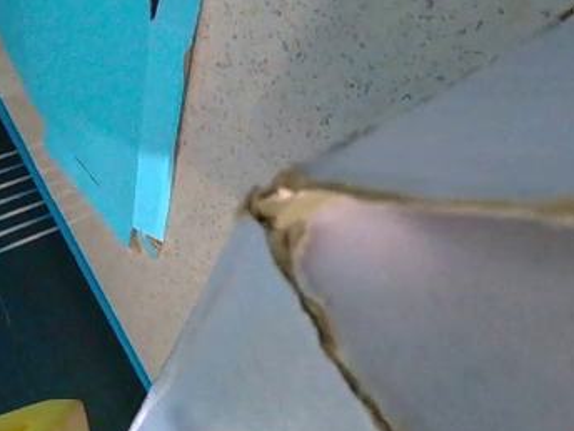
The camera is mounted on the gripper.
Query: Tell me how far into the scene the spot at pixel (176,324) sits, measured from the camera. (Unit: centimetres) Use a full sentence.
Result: Looking through the camera, the spot at pixel (176,324) is about 54.1 centimetres away.
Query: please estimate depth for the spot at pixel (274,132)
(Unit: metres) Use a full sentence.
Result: The spot at pixel (274,132) appears at a camera distance of 0.324 metres.
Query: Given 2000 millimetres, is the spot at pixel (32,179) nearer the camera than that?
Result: yep
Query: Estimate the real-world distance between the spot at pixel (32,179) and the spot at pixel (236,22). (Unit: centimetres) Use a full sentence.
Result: A straight line from the spot at pixel (32,179) to the spot at pixel (236,22) would be 54.0 centimetres long.
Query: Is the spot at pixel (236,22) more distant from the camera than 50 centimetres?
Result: nope
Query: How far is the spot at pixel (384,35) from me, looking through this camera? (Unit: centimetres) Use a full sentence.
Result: The spot at pixel (384,35) appears at a camera distance of 24.4 centimetres.
